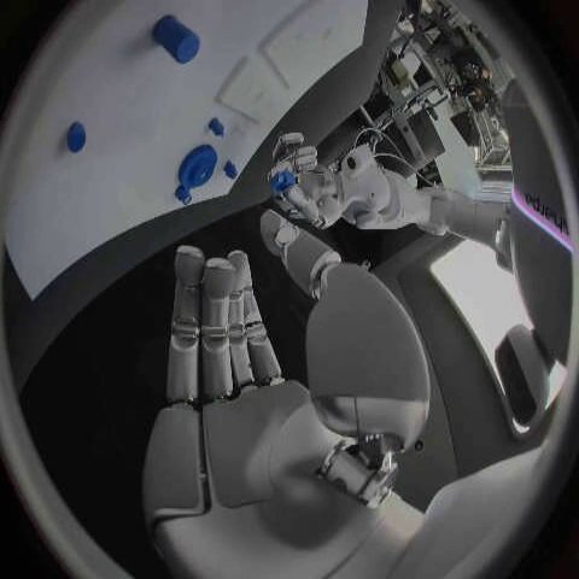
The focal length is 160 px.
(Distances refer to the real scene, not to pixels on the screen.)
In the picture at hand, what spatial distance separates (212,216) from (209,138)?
10.19 inches

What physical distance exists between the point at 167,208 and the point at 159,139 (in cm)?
11.2

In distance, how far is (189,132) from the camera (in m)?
0.132

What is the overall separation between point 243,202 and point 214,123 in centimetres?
38.3

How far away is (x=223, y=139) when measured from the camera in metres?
0.189

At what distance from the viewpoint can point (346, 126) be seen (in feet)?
3.374

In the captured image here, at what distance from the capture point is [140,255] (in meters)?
0.225

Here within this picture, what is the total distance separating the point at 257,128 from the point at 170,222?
206mm

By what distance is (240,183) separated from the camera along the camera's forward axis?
0.380 m

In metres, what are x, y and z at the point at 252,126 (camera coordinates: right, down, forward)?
(-0.051, -0.211, 0.211)

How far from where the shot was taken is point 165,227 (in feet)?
0.802

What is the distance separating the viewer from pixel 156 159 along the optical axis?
0.122m

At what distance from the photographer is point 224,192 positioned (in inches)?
13.40

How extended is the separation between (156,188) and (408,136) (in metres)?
1.422

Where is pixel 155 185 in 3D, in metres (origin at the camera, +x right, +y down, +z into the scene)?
(-0.160, -0.102, 0.147)

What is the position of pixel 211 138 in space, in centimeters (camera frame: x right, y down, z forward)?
(-9.7, -16.0, 16.8)

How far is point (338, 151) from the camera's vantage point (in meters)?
1.172
